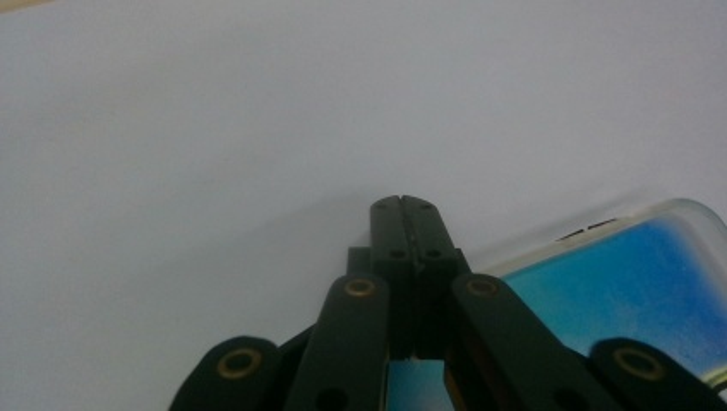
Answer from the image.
<question>Depth estimate for the spot at pixel (542, 298), please.</question>
<answer>3.7 in.</answer>
<question>What's the distance from my viewpoint to the spot at pixel (525, 77)?</question>
<answer>5.6 in.</answer>
<question>Calculate the distance from the spot at pixel (542, 298) to the spot at pixel (525, 77).</question>
<answer>3.5 in.</answer>
<question>Camera-to-spot at pixel (292, 115) range?</question>
<answer>4.8 in.</answer>
